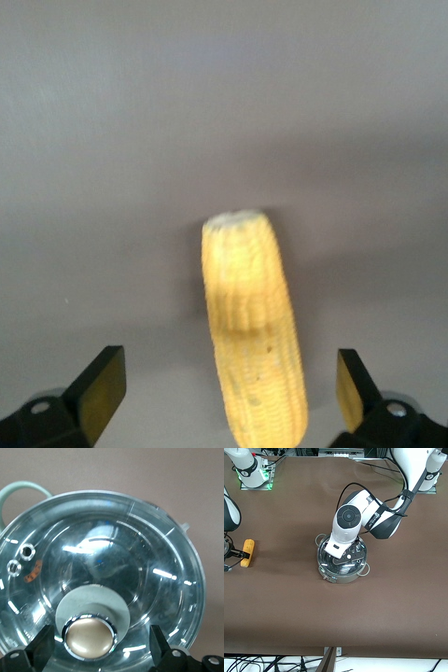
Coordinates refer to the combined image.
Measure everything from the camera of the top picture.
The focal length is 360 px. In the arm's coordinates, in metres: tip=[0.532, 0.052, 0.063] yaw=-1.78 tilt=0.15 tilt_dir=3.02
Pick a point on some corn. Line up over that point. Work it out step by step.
Corn: at (251, 336)
Spot straight below the gripper: (236, 324)
Gap right in the picture ≈ 0.008 m
Gap up in the picture ≈ -0.007 m
Picture right, in the arm's axes = (cos(yaw), sin(yaw)) = (cos(-1.78), sin(-1.78)) = (-0.208, -0.978)
Picture up, in the arm's axes = (-sin(yaw), cos(yaw)) = (0.978, -0.208)
Move = gap right * picture right + gap up * picture up = 0.008 * (-0.208, -0.978) + (-0.007) * (0.978, -0.208) = (-0.009, -0.006) m
Goal = tip + move = (0.532, 0.052) + (-0.009, -0.006) = (0.523, 0.046) m
Length of the move = sqrt((-0.009)^2 + (-0.006)^2) = 0.011 m
Already lined up (within 0.02 m)? 0.011 < 0.02, so yes
